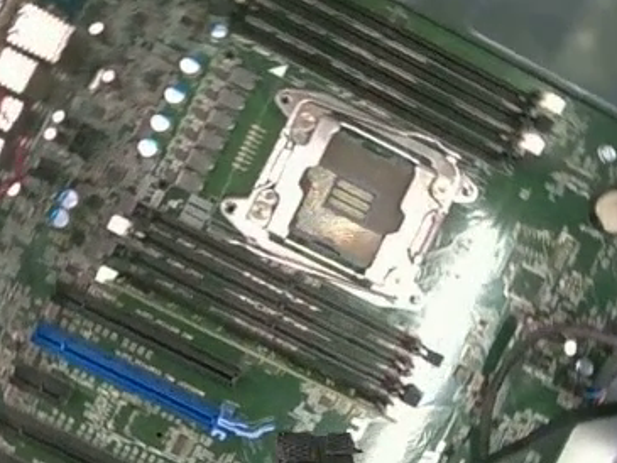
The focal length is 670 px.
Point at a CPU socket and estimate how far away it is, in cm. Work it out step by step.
Position in the image: (350, 198)
Edge pixels: (266, 163), (435, 233)
Span in the image = √((435 − 266)² + (233 − 163)²) = 183 px
Actual span ≈ 8.3 cm
Distance = focal length × actual span ÷ span in the image = 670 × 8.3 ÷ 183 = 30.4 cm
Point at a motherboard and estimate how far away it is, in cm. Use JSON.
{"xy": [291, 212], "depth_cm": 29.9}
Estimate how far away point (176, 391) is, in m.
0.30
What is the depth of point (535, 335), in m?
0.30
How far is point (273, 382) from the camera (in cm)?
30.5
